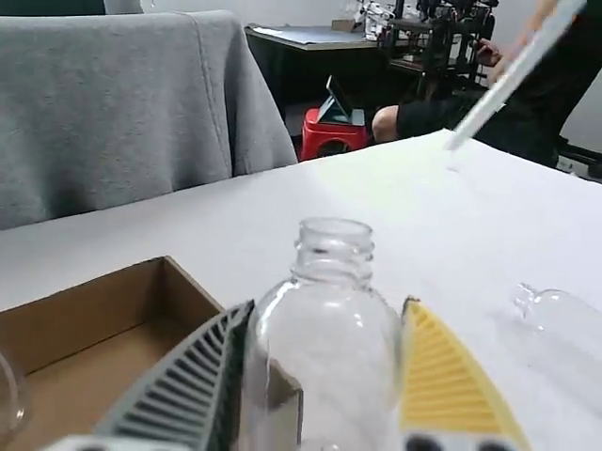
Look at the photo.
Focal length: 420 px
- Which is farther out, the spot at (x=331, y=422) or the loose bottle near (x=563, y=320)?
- the loose bottle near (x=563, y=320)
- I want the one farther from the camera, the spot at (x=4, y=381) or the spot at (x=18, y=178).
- the spot at (x=18, y=178)
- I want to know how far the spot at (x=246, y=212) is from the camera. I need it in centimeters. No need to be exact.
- ~49 cm
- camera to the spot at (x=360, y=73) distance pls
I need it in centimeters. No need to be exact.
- ~207 cm
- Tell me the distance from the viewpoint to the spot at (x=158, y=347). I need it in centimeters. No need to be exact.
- ~32 cm
